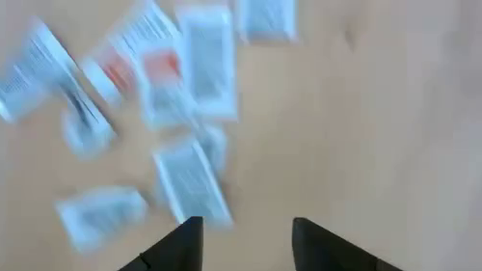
Sideways adjustment for the packet at column 18, row 87 (cm)? Reply in plain English.
=> Measured left/right from the fingertips, the packet at column 18, row 87 sits 14cm to the left.
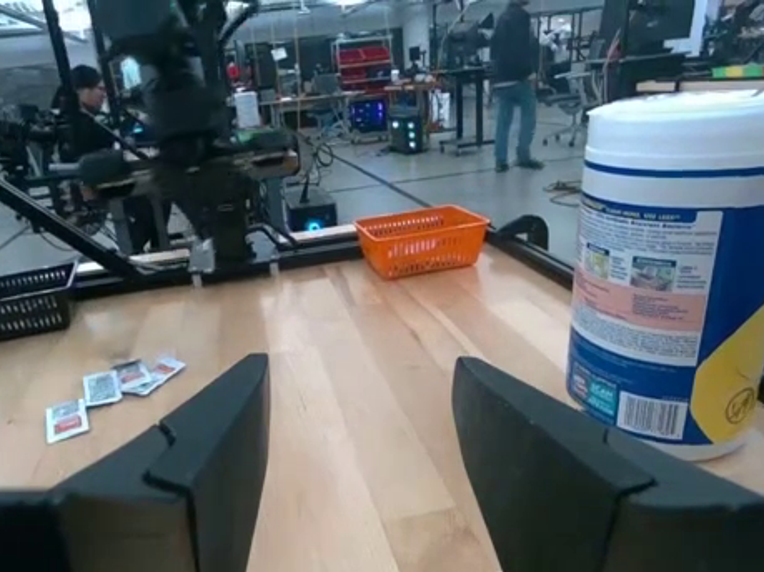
Sideways adjustment for the small packet at column 67, row 414 (cm)? Reply in plain English.
=> Measured left/right from the fingertips, the small packet at column 67, row 414 sits 22cm to the left.
